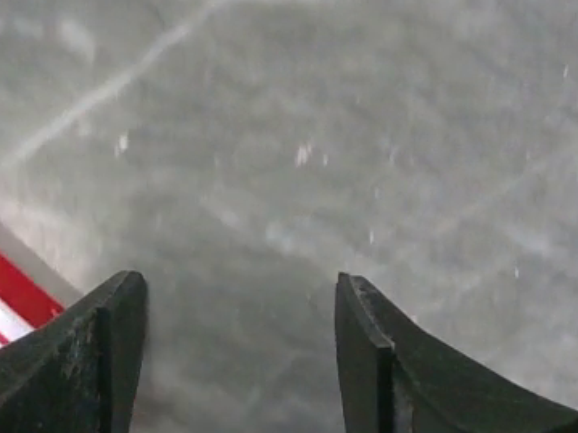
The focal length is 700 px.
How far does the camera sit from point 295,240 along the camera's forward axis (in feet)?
0.508

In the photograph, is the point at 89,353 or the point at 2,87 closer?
the point at 89,353

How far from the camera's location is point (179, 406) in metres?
0.160

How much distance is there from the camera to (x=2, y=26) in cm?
13.8

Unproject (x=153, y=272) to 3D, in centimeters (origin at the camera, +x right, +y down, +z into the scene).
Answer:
(-3.0, 1.2, 15.2)

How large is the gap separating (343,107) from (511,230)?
0.048 meters

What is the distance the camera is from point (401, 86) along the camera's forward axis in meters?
0.150

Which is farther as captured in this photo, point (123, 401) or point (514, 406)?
point (123, 401)

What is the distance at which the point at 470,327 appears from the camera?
0.164m

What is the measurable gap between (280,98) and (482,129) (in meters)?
0.045

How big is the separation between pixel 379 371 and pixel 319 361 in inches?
2.79

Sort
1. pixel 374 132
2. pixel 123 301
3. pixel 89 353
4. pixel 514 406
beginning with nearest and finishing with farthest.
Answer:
pixel 514 406 < pixel 89 353 < pixel 123 301 < pixel 374 132

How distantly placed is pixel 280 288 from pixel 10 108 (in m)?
0.069

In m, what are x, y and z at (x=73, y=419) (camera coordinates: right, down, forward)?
(-0.030, 0.028, 0.096)

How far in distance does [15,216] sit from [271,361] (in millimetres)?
65

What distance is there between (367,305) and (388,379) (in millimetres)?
30

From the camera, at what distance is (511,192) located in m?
0.158

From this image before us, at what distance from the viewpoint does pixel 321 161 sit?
0.497 ft

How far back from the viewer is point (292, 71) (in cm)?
14.6

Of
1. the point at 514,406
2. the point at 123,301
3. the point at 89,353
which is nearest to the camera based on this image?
the point at 514,406

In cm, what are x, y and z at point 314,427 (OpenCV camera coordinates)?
(0.6, 4.9, 16.5)

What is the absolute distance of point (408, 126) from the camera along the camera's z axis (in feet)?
0.499
